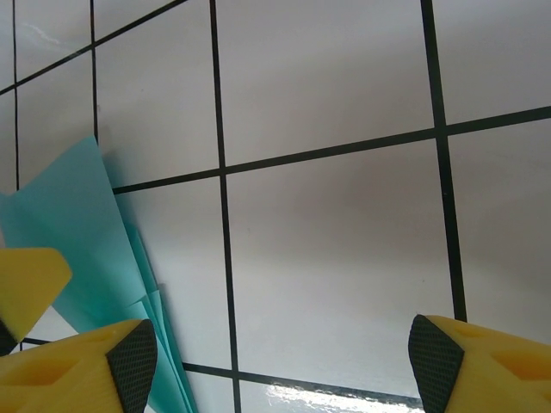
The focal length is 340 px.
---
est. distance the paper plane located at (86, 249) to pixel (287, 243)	13.6 cm
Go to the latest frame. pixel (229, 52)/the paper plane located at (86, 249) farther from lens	The paper plane located at (86, 249)
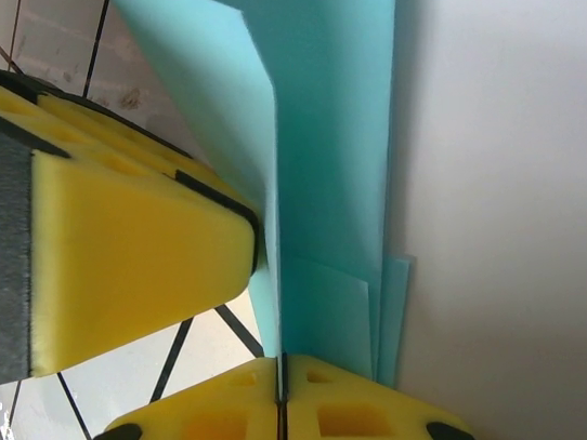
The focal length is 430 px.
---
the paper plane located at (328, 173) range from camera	8.6 cm
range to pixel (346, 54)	8.1 cm
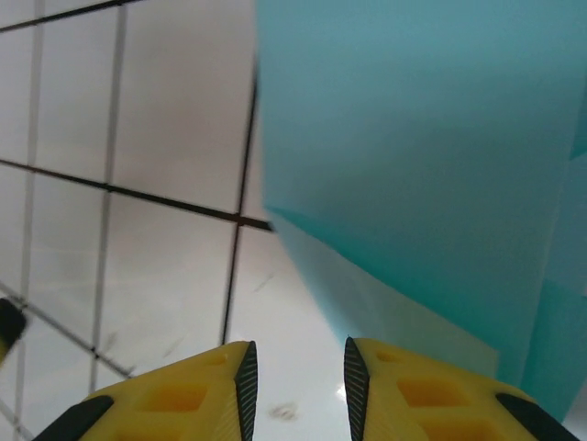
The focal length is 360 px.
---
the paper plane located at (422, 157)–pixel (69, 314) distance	23.7 cm
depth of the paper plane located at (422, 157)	11.0 cm
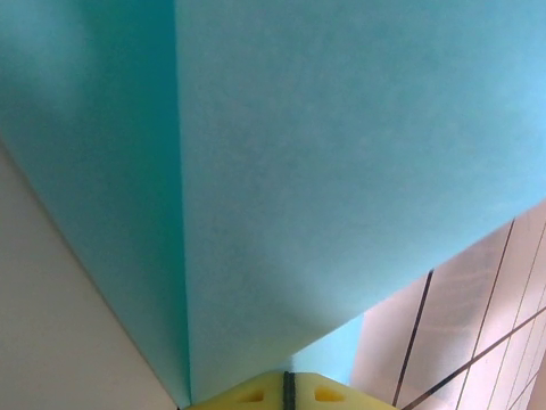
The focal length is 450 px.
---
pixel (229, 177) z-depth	7.2 cm
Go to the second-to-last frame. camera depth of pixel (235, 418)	6.9 cm
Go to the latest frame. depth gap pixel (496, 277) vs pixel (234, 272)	15.1 cm
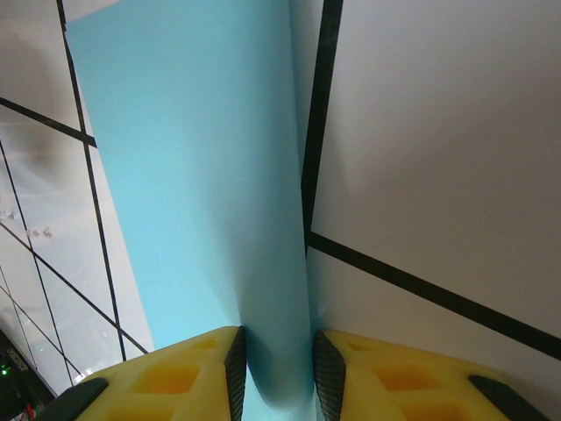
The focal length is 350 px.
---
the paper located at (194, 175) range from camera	9.6 cm
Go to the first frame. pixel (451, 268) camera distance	12.2 cm
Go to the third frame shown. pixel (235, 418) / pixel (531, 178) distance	9.3 cm
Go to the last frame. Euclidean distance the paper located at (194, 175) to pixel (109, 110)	4.4 cm
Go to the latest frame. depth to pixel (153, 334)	15.4 cm
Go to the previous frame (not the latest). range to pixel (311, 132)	7.9 cm
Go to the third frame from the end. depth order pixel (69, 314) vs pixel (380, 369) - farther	Pixel (69, 314)
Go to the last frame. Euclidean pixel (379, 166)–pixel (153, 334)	13.2 cm
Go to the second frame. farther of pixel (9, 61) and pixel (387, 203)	Pixel (9, 61)
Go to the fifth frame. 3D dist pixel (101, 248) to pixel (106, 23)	9.8 cm
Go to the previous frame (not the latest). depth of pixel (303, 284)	8.9 cm
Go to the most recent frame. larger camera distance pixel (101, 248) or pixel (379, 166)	Pixel (101, 248)
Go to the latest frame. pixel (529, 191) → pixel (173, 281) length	10.9 cm
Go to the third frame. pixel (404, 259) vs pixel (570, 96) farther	Pixel (404, 259)
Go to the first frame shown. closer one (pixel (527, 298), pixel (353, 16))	Pixel (527, 298)
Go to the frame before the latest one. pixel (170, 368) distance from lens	7.2 cm
